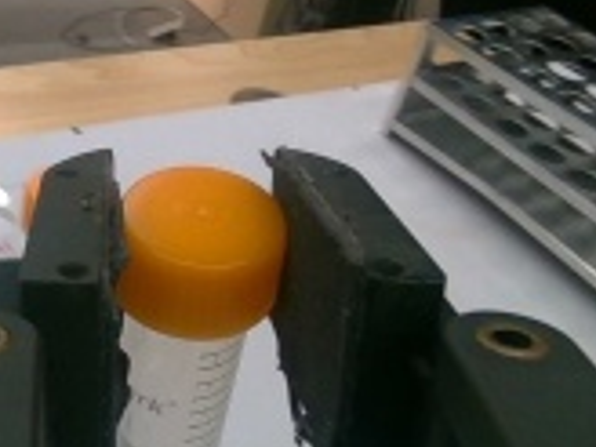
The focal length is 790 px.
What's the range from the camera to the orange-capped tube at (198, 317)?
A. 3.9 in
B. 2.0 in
A. 3.9 in
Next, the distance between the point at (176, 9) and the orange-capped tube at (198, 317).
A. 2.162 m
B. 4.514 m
A. 2.162 m
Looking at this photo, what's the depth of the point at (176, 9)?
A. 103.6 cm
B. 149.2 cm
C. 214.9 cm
C. 214.9 cm
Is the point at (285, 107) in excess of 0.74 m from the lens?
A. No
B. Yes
A. No
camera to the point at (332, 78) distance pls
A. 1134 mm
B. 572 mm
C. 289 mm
B. 572 mm
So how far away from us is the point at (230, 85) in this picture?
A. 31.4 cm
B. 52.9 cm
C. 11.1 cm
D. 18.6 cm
B. 52.9 cm
